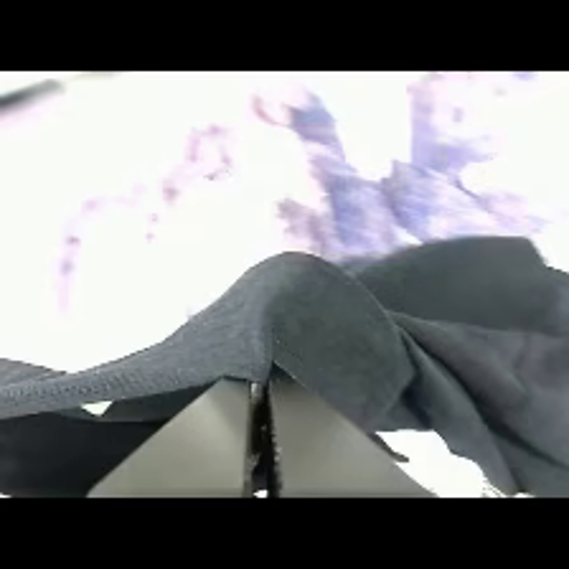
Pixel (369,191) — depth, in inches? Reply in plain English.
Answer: Depth: 28.4 in.
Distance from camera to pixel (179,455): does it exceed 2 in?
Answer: yes
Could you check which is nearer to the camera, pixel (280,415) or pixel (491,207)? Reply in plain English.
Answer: Pixel (280,415) is closest.
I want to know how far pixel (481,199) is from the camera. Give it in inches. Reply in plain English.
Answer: Somewhere near 25.9 in.
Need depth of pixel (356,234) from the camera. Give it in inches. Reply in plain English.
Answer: 27.8 in from the camera.
